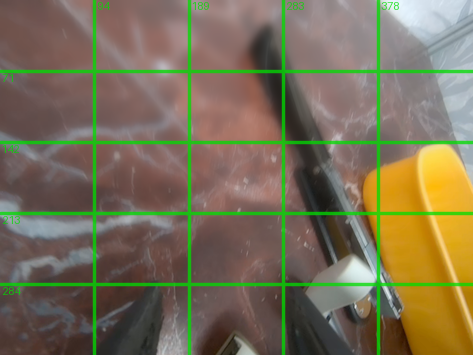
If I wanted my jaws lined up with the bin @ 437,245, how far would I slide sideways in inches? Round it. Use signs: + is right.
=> 8
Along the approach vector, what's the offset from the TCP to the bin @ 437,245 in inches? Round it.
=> 3
